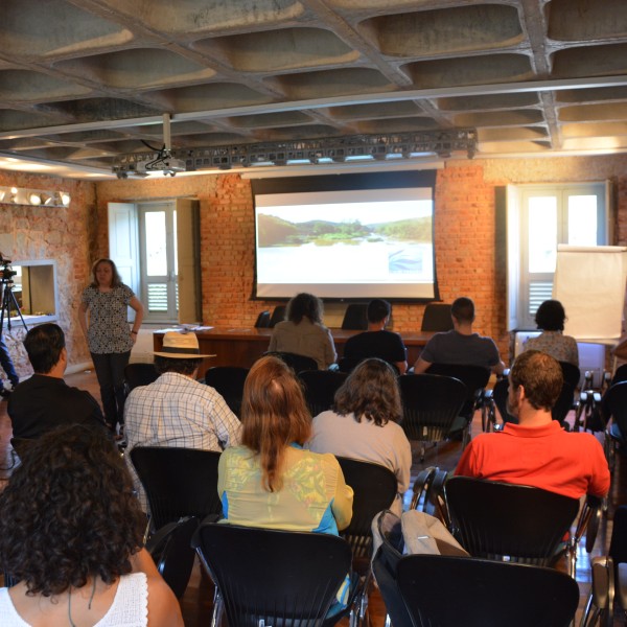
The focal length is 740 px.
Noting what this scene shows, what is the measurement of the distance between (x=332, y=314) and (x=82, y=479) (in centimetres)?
944

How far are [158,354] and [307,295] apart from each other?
2.67m

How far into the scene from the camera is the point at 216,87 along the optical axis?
20.6ft

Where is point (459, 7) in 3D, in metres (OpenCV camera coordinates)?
(0.90, -1.89, 4.57)

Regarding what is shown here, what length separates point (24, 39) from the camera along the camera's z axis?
4500 mm

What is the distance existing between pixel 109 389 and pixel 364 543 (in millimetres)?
4198

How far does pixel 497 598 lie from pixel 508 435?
1104 millimetres

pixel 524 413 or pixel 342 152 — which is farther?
pixel 342 152

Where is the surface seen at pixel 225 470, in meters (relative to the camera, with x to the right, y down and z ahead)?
(-0.31, 0.56, 2.62)

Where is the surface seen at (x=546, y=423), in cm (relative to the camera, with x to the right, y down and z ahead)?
(93, 44, 295)

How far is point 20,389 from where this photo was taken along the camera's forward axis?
3668 mm

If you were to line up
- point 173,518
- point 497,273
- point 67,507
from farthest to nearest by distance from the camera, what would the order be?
point 497,273 > point 173,518 > point 67,507

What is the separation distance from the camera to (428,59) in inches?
188

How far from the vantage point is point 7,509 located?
56.7 inches

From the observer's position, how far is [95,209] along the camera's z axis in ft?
38.9

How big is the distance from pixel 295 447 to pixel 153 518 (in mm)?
1053

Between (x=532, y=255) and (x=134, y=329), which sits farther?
(x=532, y=255)

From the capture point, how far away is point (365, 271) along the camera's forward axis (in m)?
10.7

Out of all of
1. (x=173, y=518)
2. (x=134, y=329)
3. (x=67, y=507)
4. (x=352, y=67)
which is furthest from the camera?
(x=134, y=329)

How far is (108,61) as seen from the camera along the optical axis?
213 inches

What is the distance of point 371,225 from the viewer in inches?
415

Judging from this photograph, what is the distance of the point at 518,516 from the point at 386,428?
79cm

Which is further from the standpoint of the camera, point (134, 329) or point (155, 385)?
point (134, 329)
